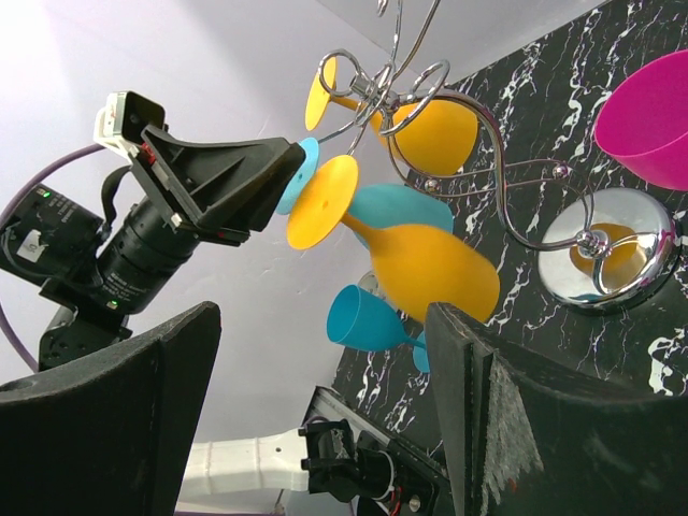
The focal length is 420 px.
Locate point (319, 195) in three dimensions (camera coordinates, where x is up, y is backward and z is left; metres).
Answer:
(0.046, -0.294, 0.017)

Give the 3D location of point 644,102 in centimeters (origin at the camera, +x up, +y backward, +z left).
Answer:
(12.5, -32.7, -23.5)

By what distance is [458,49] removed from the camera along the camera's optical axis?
2.802 feet

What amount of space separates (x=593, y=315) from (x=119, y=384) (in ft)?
1.570

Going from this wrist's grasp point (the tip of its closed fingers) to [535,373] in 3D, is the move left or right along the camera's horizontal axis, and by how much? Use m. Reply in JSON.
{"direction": "right", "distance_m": 0.045}

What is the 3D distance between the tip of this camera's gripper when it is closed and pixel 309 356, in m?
0.757

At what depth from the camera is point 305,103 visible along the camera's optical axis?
2.818 feet

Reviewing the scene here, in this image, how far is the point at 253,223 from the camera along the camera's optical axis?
1.078ft

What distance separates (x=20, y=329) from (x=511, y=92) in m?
0.902

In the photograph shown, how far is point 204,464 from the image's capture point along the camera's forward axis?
1.693ft

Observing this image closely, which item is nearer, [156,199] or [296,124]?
[156,199]

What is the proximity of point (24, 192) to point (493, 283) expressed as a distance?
0.364 meters

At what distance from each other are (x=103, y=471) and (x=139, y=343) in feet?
0.105

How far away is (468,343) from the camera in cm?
10.1

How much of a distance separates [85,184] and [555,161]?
0.731 meters

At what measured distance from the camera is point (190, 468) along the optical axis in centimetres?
51.2

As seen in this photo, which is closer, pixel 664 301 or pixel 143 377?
pixel 143 377

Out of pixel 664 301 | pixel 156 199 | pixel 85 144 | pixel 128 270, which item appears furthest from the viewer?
pixel 85 144

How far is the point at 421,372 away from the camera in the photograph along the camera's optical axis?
0.643 m

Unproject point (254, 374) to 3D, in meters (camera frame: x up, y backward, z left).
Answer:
(-0.222, -0.834, 0.179)

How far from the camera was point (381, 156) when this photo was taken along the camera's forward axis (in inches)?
36.78

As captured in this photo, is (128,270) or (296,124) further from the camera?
(296,124)

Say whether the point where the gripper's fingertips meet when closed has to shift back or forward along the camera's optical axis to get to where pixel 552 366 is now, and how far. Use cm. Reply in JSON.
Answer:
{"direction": "back", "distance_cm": 6.3}

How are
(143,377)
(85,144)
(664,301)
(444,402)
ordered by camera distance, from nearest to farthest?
(143,377)
(444,402)
(664,301)
(85,144)

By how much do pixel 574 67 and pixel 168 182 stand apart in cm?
60.8

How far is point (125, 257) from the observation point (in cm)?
33.4

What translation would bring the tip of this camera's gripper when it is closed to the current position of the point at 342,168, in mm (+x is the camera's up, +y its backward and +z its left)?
(80, -135, -7)
